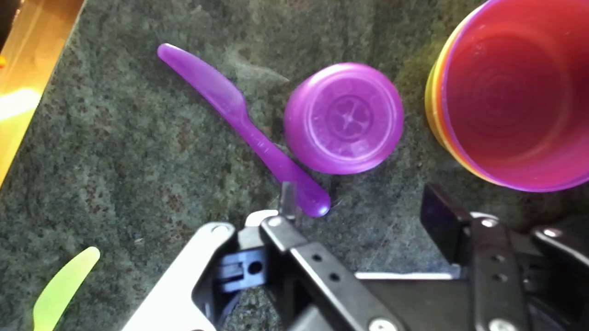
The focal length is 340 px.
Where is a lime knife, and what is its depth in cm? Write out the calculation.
Location: (60, 290)
Edges: (51, 280), (73, 294)
Size in pixels = √((73 − 51)² + (294 − 280)²) = 26 px
Physical size ≈ 2.1 cm
Depth = focal length × physical size ÷ size in pixels = 340 × 2.1 ÷ 26 = 27.5 cm
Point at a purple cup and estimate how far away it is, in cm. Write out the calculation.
Location: (344, 107)
Edges: (343, 63), (343, 174)
Size in pixels = 174 − 63 = 111 px
Physical size ≈ 5.7 cm
Depth = focal length × physical size ÷ size in pixels = 340 × 5.7 ÷ 111 = 17.5 cm
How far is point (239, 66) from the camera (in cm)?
25.1
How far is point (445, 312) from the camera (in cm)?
8.4
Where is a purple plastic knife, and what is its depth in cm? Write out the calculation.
Location: (211, 84)
Edges: (172, 45), (327, 211)
Size in pixels = √((327 − 172)² + (211 − 45)²) = 227 px
Physical size ≈ 16.8 cm
Depth = focal length × physical size ÷ size in pixels = 340 × 16.8 ÷ 227 = 25.2 cm
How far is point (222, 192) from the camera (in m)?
0.260
